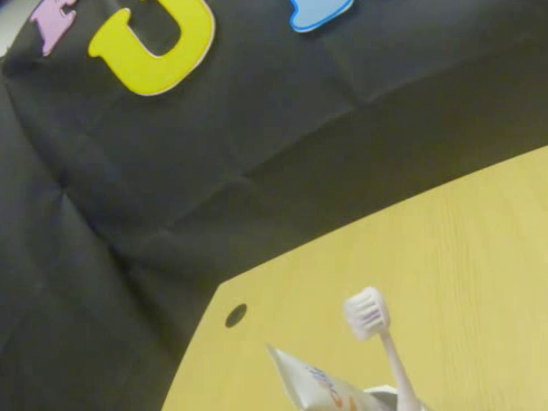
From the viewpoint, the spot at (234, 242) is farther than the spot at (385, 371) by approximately 48.3 cm.
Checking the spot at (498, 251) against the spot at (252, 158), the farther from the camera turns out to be the spot at (252, 158).
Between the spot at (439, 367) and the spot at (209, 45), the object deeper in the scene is the spot at (209, 45).
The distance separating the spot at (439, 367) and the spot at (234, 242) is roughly 57.5 cm.
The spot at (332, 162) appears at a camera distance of 61.6 cm.
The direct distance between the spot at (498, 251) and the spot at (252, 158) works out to 47.2 cm.
